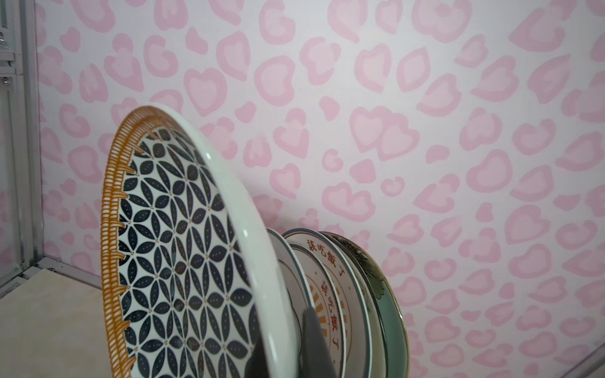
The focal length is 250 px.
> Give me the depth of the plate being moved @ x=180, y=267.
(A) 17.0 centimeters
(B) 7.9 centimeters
A
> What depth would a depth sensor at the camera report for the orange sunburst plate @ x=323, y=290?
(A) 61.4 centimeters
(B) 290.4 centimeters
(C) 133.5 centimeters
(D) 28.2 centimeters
D
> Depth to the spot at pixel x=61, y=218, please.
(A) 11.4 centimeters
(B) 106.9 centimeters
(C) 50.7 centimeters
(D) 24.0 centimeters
C
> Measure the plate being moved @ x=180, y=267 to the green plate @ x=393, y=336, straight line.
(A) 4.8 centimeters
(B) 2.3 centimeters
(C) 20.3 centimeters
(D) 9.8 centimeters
C
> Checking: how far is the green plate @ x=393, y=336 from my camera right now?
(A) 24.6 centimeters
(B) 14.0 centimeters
A
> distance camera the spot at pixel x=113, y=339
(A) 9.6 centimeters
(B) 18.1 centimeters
B
